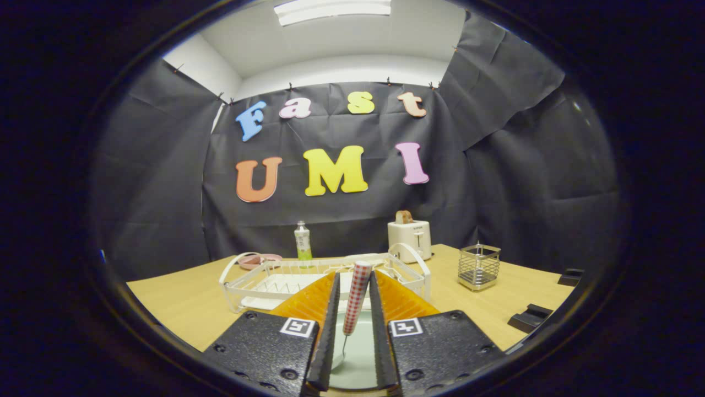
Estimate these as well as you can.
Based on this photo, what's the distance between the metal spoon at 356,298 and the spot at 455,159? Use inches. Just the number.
46.5
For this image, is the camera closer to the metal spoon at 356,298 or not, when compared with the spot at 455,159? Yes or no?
Yes
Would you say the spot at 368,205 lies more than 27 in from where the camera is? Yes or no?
Yes
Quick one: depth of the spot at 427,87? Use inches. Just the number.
44.3
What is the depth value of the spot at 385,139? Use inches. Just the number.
40.6
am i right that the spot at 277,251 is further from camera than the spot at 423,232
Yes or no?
Yes
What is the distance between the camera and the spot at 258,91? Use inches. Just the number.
42.1
